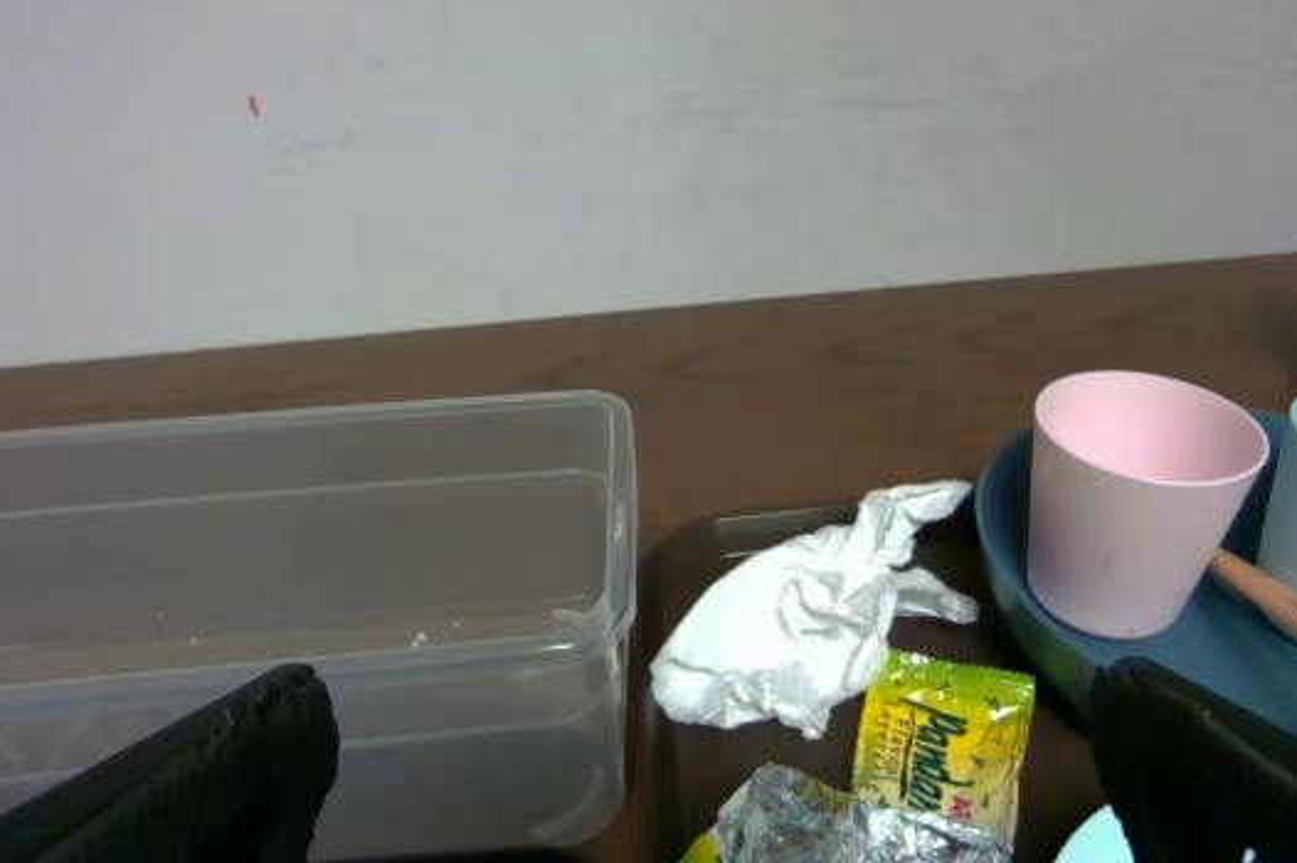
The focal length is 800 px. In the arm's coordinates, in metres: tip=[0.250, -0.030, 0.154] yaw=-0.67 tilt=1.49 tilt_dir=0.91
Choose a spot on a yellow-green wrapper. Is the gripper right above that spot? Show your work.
Yellow-green wrapper: pixel (943, 723)
Spot straight below the gripper: below the image
Offset right in the image ≈ 0.082 m
Offset up in the image ≈ 0.124 m
Image right, in the arm's axes = (cos(yaw), sin(yaw)) = (cos(-0.67), sin(-0.67)) = (0.784, -0.621)
Image up, in the arm's axes = (-sin(yaw), cos(yaw)) = (0.621, 0.784)
Move = offset right × image right + offset up × image up = 0.082 × (0.784, -0.621) + 0.124 × (0.621, 0.784) = (0.141, 0.046) m
New position = tip + move = (0.250, -0.030) + (0.141, 0.046) = (0.391, 0.016) m
Distance to move = √(0.141² + 0.046²) = 0.148 m
Lined up (within 0.02 m)? 0.148 ≥ 0.02, so no
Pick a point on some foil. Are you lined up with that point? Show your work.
Foil: pixel (790, 822)
Spot straight below the gripper: below the image
Offset right in the image ≈ 0.022 m
Offset up in the image ≈ 0.064 m
Image right, in the arm's axes = (cos(yaw), sin(yaw)) = (cos(-0.67), sin(-0.67)) = (0.784, -0.621)
Image up, in the arm's axes = (-sin(yaw), cos(yaw)) = (0.621, 0.784)
Move = offset right × image right + offset up × image up = 0.022 × (0.784, -0.621) + 0.064 × (0.621, 0.784) = (0.057, 0.037) m
New position = tip + move = (0.250, -0.030) + (0.057, 0.037) = (0.307, 0.007) m
Distance to move = √(0.057² + 0.037²) = 0.068 m
Lined up (within 0.02 m)? 0.068 ≥ 0.02, so no
